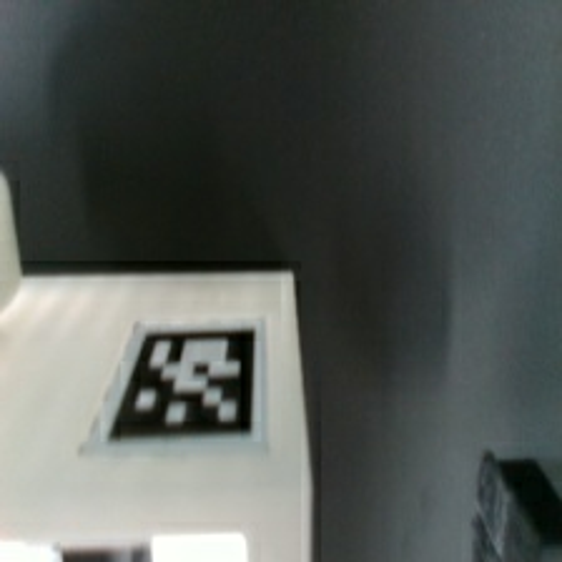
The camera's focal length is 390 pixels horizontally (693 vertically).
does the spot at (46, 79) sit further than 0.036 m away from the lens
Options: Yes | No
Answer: Yes
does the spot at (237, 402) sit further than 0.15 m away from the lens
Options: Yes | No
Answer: No
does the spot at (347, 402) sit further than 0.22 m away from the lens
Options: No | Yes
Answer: No
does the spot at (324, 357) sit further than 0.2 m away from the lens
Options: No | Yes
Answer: No
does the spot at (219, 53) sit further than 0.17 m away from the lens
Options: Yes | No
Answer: No
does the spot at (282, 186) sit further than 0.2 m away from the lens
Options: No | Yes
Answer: No
